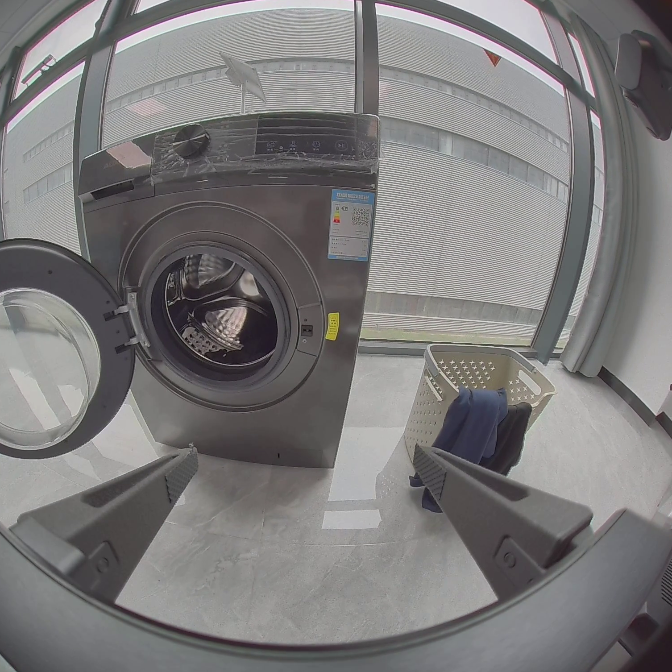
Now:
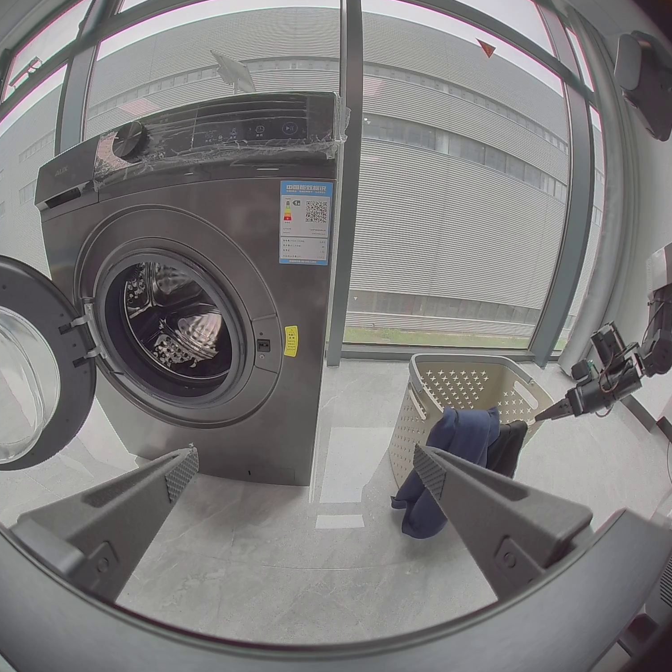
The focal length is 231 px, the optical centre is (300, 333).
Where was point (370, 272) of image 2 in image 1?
[377, 271]
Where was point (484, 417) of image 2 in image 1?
[494, 397]
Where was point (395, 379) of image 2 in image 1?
[405, 373]
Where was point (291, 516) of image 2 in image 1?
[317, 496]
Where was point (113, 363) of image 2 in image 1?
[153, 351]
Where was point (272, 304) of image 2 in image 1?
[318, 294]
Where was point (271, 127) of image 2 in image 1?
[325, 143]
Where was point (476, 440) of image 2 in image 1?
[487, 417]
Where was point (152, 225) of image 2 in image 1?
[209, 220]
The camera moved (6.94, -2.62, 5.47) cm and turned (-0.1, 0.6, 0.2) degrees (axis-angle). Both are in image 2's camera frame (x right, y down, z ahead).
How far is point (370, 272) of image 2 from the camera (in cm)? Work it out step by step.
In image 1: (377, 271)
Lens distortion: small
Corrected for the turn = (377, 271) rotated by (0.1, -0.6, -0.2) degrees = (374, 271)
Shift in x = 374 - 370 = 4 px, too small to triangulate
Estimated depth ~ 110.0 cm
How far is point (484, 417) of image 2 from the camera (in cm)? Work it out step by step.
In image 1: (494, 397)
Lens distortion: too large to triangulate
Estimated depth ~ 35.4 cm
